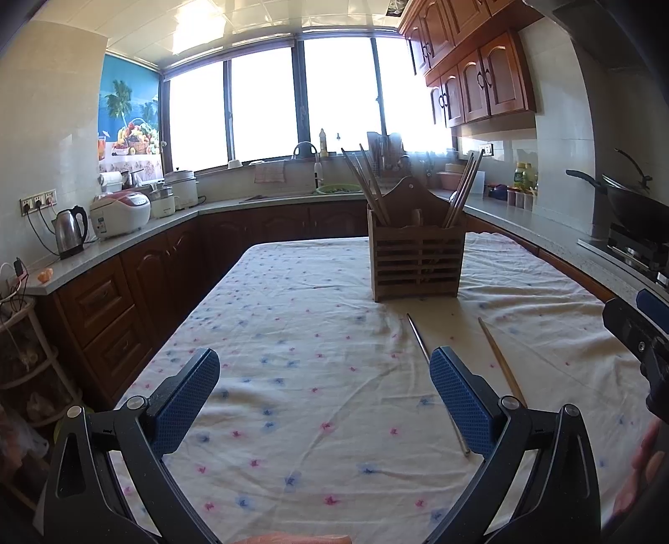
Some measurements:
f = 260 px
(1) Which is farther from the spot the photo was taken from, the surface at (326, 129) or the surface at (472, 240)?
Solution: the surface at (326, 129)
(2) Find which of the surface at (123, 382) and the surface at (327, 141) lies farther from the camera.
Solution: the surface at (327, 141)
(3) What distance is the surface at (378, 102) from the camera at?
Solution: 1.76 metres
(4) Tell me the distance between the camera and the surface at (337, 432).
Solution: 0.19 metres
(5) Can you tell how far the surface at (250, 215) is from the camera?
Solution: 1.45 metres
